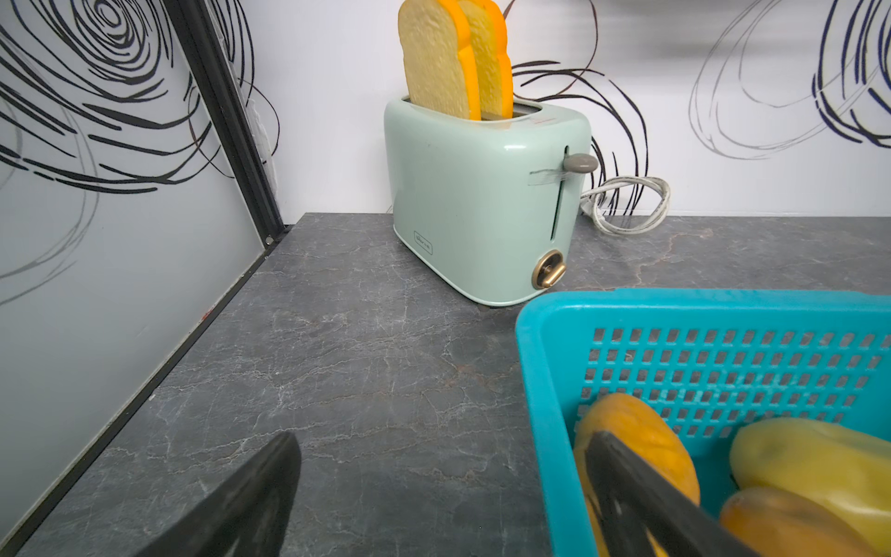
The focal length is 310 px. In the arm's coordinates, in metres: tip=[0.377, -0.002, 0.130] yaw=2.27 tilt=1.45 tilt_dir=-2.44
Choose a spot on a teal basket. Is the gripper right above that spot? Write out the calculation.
Teal basket: at (728, 358)
Where the gripper would land: below the picture
Error right in the picture ≈ 0.169 m
Error up in the picture ≈ 0.078 m
Picture right, in the arm's axes = (cos(yaw), sin(yaw)) = (cos(2.27), sin(2.27)) = (-0.644, 0.765)
Picture up, in the arm's axes = (-sin(yaw), cos(yaw)) = (-0.765, -0.644)
Move = error right × picture right + error up × picture up = 0.169 × (-0.644, 0.765) + 0.078 × (-0.765, -0.644) = (-0.169, 0.079) m
Target = tip + move = (0.377, -0.002) + (-0.169, 0.079) = (0.208, 0.077) m
Distance to move = √((-0.169)² + 0.079²) = 0.187 m
Lined up (within 0.02 m)? 0.187 ≥ 0.02, so no
